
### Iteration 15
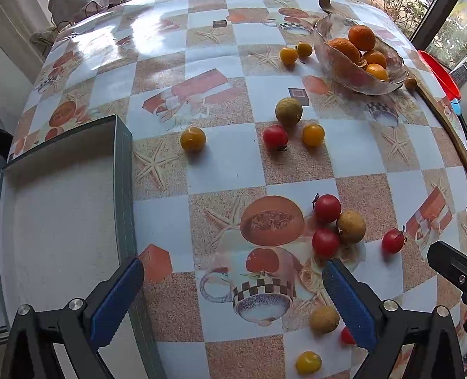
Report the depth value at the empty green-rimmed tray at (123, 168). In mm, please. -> 172 mm.
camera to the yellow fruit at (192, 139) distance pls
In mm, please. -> 178 mm.
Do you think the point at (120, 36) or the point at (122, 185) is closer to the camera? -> The point at (122, 185).

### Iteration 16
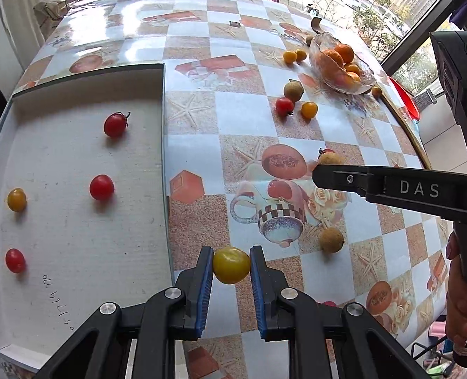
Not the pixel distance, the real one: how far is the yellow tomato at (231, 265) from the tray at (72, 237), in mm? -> 143 mm.
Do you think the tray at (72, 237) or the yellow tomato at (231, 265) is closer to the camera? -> The yellow tomato.
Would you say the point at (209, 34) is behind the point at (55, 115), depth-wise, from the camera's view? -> Yes.
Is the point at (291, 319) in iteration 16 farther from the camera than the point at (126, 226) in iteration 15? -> No.
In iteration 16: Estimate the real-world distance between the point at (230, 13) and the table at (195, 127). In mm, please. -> 311 mm.

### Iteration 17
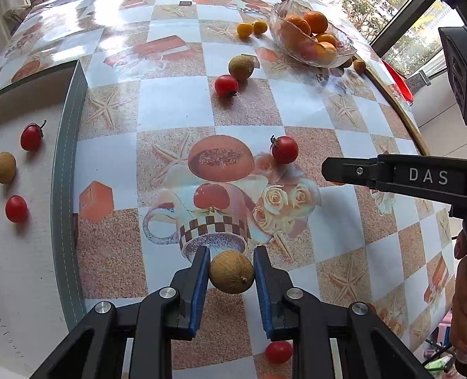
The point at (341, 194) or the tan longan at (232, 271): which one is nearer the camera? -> The tan longan at (232, 271).
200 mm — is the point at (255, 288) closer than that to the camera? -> Yes.

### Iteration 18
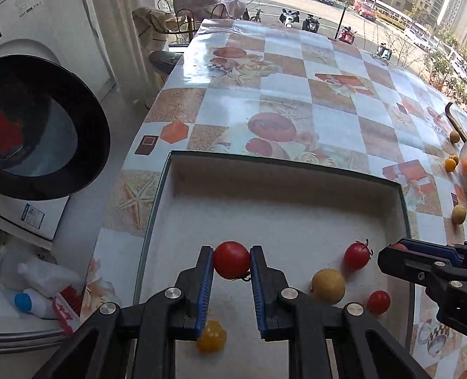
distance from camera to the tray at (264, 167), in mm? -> 169 mm.
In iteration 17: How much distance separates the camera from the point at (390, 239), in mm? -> 192 mm.
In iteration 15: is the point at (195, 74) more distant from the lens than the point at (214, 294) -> Yes.
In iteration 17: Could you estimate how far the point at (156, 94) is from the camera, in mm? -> 177 mm.
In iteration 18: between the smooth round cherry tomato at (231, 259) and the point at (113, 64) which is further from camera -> The point at (113, 64).
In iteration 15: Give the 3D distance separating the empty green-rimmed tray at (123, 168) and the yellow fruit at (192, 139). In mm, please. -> 67 mm.
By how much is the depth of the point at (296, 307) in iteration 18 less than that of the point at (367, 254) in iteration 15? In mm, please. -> 95 mm.
